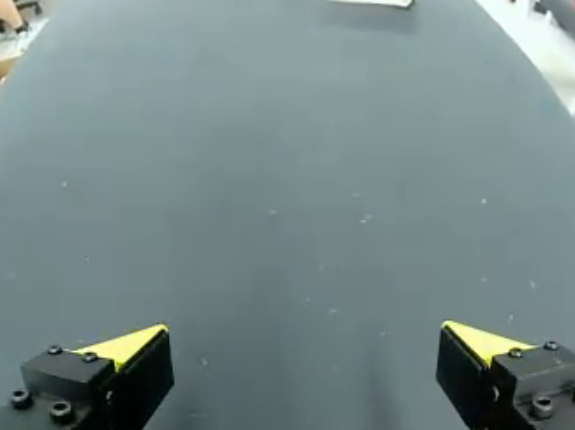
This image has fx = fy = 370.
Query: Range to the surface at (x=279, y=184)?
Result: ~26.3 centimeters
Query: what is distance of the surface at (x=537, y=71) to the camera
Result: ~40.8 centimeters
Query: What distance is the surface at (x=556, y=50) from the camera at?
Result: ~218.4 centimeters
